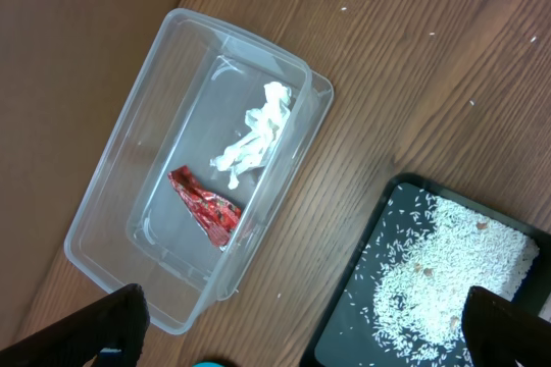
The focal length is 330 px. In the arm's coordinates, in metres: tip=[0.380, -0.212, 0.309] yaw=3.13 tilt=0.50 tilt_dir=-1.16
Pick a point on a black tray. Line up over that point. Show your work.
Black tray: at (538, 283)
Where the gripper would land: (361, 216)
Offset right in the picture ≈ 0.187 m
Offset up in the picture ≈ -0.066 m
Picture right, in the arm's axes = (cos(yaw), sin(yaw)) = (cos(3.13), sin(3.13)) = (-1.000, 0.012)
Picture up, in the arm's axes = (-sin(yaw), cos(yaw)) = (-0.012, -1.000)
Move = offset right × picture right + offset up × picture up = 0.187 × (-1.000, 0.012) + (-0.066) × (-0.012, -1.000) = (-0.186, 0.068) m
New position = tip + move = (0.380, -0.212) + (-0.186, 0.068) = (0.194, -0.144) m
Length of the move = √((-0.186)² + 0.068²) = 0.198 m
Already lined up (within 0.02 m)? 0.198 ≥ 0.02, so no
